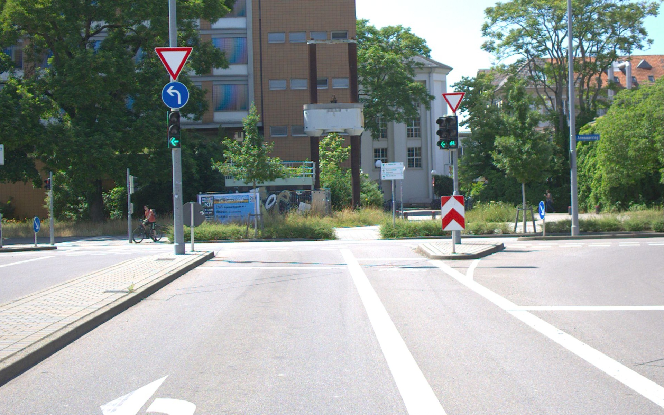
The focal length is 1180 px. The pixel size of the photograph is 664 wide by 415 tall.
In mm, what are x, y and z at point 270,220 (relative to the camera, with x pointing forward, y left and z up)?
(61634, 3099, -909)

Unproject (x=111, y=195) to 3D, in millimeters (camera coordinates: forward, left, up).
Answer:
(69450, 12801, 445)

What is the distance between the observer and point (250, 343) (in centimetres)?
1191

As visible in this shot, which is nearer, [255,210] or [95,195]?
[255,210]

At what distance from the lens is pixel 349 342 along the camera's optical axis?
12.0 meters

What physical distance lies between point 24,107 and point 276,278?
44.4 m

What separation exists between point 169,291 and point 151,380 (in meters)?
8.30

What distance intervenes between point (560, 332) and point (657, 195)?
56.5 m

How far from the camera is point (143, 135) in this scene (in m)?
65.0

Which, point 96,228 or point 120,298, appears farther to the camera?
point 96,228

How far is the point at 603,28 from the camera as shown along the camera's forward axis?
76282 millimetres

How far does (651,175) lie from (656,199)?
9939 millimetres

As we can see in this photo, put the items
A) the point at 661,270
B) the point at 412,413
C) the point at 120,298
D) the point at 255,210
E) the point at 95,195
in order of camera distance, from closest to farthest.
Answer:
the point at 412,413
the point at 120,298
the point at 661,270
the point at 255,210
the point at 95,195

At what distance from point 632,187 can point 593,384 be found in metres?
59.9

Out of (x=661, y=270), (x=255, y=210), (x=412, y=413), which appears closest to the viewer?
(x=412, y=413)

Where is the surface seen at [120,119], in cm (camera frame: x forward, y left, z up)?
(6509, 1151, 458)

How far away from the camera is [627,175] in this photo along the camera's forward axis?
58.4m

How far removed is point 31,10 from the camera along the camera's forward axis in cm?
6154

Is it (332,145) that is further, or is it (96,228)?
(332,145)

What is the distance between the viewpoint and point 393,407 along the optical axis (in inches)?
330

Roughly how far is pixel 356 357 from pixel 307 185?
176 ft

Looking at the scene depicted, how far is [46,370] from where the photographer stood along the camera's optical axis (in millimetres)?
10043

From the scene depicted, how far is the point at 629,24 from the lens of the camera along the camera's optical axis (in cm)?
7842
